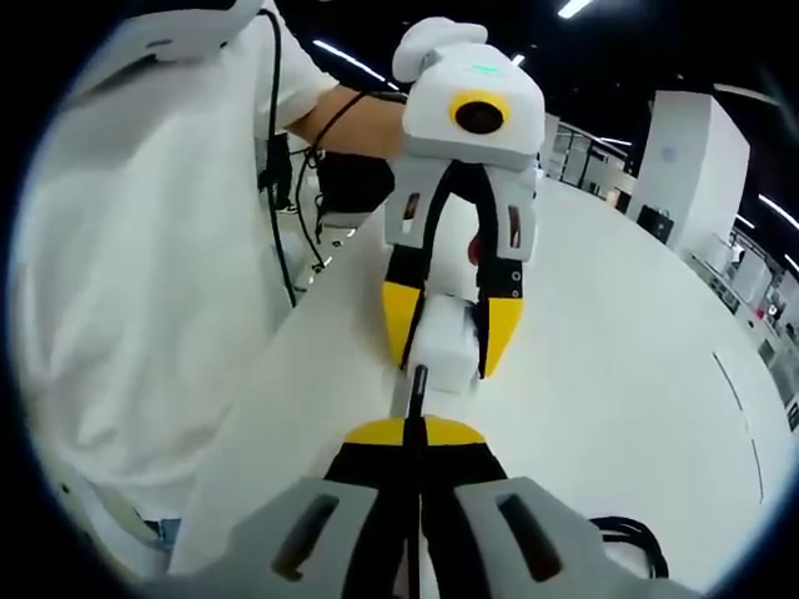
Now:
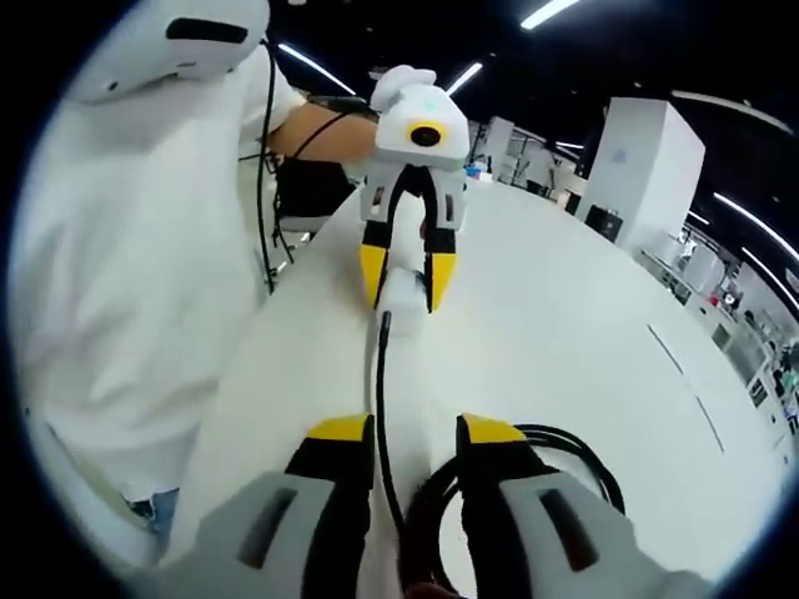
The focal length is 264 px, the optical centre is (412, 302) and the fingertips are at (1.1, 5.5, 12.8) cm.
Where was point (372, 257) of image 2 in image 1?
[400, 299]
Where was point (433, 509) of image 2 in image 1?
out of view
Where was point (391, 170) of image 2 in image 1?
[429, 169]
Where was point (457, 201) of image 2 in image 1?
[525, 216]
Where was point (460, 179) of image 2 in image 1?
[529, 183]
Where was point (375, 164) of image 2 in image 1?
[405, 159]
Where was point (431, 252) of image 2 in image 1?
[487, 294]
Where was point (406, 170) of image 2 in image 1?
[451, 169]
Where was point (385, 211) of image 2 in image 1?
[420, 229]
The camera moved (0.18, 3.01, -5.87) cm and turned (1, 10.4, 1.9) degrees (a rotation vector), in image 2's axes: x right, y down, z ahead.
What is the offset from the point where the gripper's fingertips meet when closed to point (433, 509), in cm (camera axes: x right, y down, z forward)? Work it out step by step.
Match in image 1: out of view, so can't triangulate
Estimated depth ≈ 10.1 cm
Right of the camera ≈ 1.0 cm
Down from the camera ≈ 10.3 cm
Offset = (right, down, depth) − fingertips = (1.0, 10.3, 10.1) − (1.1, 5.5, 12.8) = (-0.1, 4.8, -2.7) cm
Is that point where the fingertips would close? no
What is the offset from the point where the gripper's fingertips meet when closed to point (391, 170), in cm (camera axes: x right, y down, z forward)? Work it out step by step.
Match in image 1: (429, 169)
Lens distortion: too large to triangulate
Estimated depth ≈ 19.7 cm
Right of the camera ≈ -1.7 cm
Down from the camera ≈ -10.8 cm
Offset = (right, down, depth) − fingertips = (-1.7, -10.8, 19.7) − (1.1, 5.5, 12.8) = (-2.8, -16.3, 6.9) cm
Is that point where the fingertips would close? no
